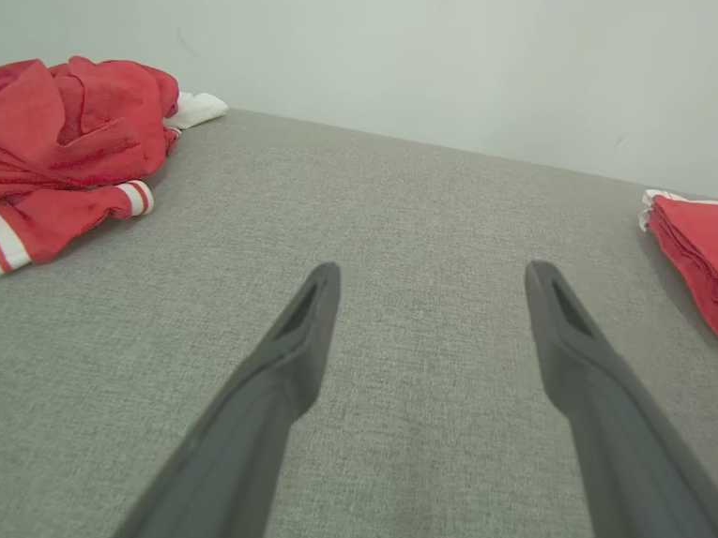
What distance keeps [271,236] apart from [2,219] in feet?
0.461

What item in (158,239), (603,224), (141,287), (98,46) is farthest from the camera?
(98,46)

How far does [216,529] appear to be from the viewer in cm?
6.1

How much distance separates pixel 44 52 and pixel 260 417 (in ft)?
2.533

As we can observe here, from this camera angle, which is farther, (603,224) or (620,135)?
(620,135)

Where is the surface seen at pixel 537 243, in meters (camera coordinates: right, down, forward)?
(0.122, -0.018, 0.300)

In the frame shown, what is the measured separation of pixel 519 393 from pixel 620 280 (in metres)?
0.125

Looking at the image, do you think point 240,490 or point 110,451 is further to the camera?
point 110,451

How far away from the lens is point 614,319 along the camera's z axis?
0.245 meters

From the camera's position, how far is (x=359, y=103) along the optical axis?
0.618 meters

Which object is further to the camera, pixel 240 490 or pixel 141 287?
pixel 141 287

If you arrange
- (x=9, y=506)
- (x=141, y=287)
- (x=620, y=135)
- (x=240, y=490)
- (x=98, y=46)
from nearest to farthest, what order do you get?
(x=240, y=490) < (x=9, y=506) < (x=141, y=287) < (x=620, y=135) < (x=98, y=46)

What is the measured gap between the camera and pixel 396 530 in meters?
0.167

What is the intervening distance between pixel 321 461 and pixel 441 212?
0.646ft

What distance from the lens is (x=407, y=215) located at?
31.9 centimetres

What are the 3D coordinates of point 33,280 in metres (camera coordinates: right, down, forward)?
(-0.162, 0.006, 0.253)

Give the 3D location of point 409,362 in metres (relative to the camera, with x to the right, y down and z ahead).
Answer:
(0.025, 0.044, 0.218)

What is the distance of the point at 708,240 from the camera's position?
10.40 inches

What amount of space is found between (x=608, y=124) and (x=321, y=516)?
60.1cm

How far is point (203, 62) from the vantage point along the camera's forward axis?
0.628m

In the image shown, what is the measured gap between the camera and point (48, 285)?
9.84 inches

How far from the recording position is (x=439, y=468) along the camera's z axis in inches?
7.19

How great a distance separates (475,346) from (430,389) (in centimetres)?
3.6
